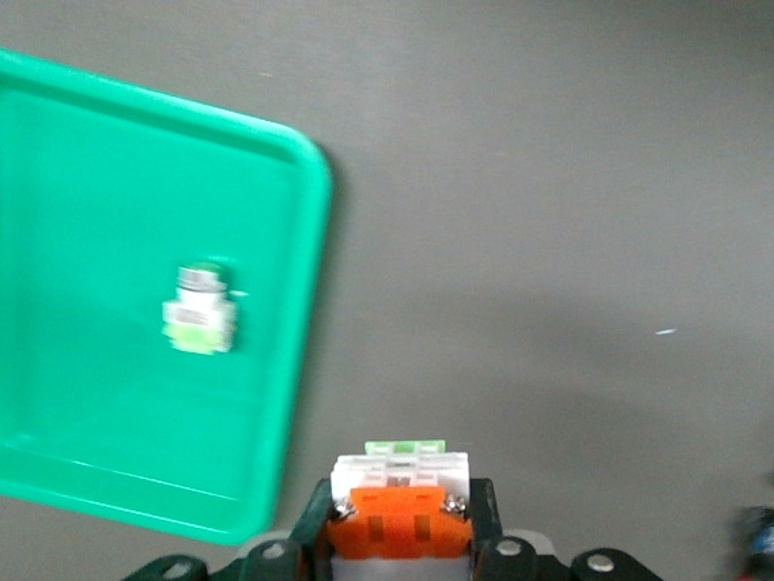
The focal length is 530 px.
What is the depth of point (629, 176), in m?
0.362
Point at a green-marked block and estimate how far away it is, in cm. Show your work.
Location: (199, 310)
Endpoints: (198, 352), (203, 264)
Size in pixels = √((203 - 198)² + (352 - 264)²) = 88 px
Physical size ≈ 6.4 cm
Depth = focal length · physical size / size in pixels = 530 · 6.4 / 88 = 38.5 cm
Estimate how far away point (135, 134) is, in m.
0.364
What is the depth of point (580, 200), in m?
0.368
